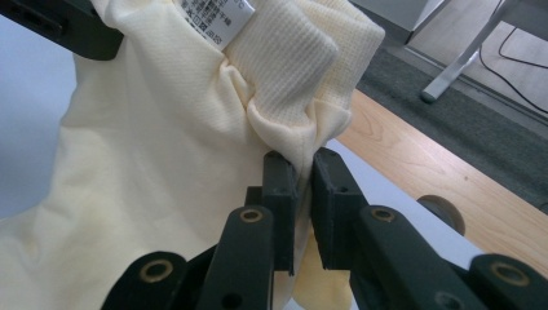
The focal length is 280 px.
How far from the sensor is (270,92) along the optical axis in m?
0.091

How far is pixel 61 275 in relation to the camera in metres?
0.178

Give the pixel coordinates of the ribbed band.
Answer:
(294, 58)

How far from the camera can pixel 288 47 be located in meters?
0.084

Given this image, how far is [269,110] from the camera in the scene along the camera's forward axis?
0.092 m

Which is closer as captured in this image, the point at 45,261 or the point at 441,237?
the point at 45,261

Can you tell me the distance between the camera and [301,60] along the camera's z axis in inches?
3.33

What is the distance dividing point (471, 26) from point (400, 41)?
20.10 inches

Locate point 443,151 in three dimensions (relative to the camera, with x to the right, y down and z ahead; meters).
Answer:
(0.190, -0.003, 0.311)

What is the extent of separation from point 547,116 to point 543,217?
135.0 centimetres

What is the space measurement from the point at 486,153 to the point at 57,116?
1.321 metres

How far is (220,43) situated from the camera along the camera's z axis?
0.298 ft

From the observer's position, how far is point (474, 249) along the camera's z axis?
23.3 cm

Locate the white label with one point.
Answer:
[216, 16]

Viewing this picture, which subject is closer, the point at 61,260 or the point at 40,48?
the point at 61,260

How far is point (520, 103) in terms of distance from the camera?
1253mm

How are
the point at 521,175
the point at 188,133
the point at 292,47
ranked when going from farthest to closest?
the point at 521,175 > the point at 188,133 > the point at 292,47

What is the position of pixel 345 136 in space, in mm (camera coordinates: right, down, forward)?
(80, -20, 311)

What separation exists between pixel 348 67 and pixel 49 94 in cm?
31.3
